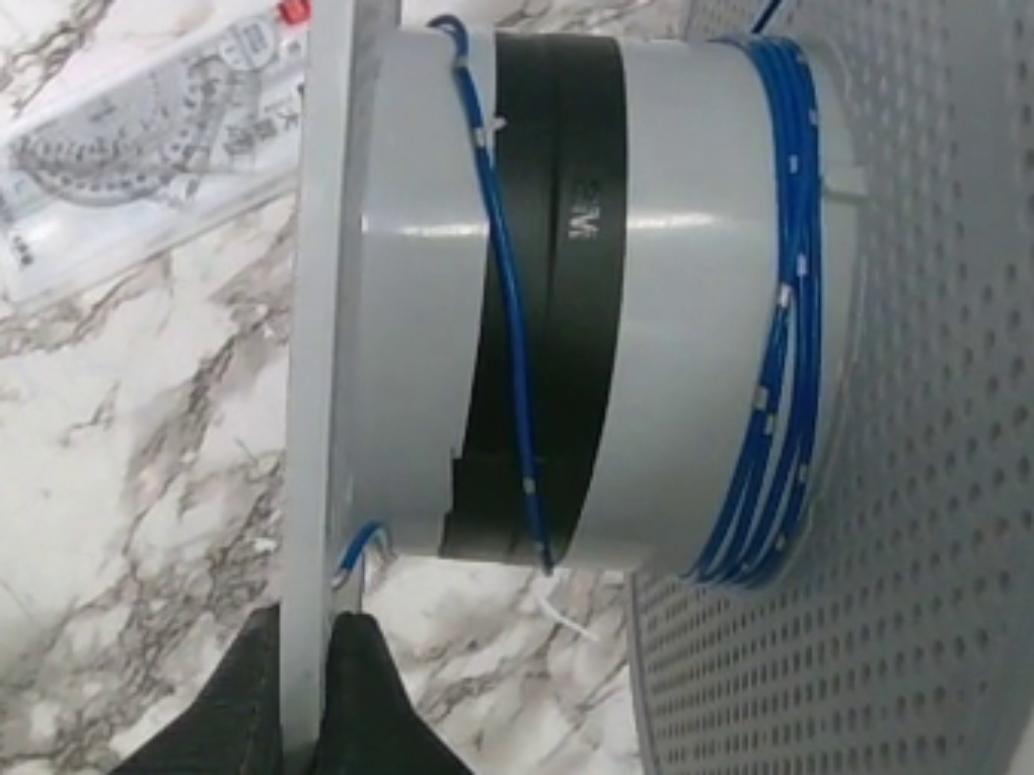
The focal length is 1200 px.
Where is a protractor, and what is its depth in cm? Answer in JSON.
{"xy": [150, 153], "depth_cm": 49.9}
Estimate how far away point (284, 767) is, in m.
0.10
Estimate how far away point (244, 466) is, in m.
0.48
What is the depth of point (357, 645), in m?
0.13
